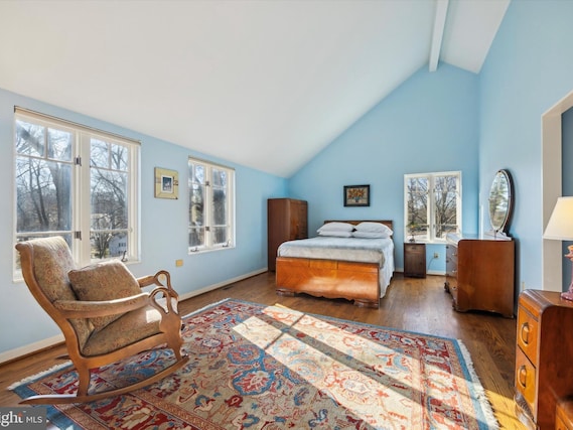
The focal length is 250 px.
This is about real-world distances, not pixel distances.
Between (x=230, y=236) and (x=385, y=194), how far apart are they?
328 centimetres

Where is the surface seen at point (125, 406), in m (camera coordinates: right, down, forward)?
(-0.96, 1.15, 1.58)

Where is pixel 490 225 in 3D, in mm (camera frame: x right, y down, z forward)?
(3041, 149, 3588)

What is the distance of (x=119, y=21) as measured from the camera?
2008 mm

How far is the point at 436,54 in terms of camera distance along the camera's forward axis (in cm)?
437

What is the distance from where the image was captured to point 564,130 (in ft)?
7.39

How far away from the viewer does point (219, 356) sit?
208cm

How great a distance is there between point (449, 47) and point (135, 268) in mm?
5979

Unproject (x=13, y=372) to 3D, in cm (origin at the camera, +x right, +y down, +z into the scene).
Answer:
(-204, 118, 201)

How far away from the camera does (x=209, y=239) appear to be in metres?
4.21

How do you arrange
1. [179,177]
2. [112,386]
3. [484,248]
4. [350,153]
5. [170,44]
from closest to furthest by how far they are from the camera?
[112,386] < [170,44] < [484,248] < [179,177] < [350,153]

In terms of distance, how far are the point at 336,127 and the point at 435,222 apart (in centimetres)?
277

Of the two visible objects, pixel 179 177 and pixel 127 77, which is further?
pixel 179 177

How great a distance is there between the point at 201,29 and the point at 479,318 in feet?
13.4

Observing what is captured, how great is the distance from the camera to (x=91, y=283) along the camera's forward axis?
181 cm

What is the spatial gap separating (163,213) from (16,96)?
168cm

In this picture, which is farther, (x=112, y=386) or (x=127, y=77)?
(x=127, y=77)

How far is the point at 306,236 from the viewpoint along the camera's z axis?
5.97 m

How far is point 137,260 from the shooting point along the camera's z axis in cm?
311

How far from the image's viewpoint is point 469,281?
288 centimetres

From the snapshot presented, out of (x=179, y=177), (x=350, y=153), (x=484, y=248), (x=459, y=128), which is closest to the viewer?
(x=484, y=248)

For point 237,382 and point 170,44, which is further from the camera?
point 170,44

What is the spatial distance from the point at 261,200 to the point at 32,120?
3.53 metres
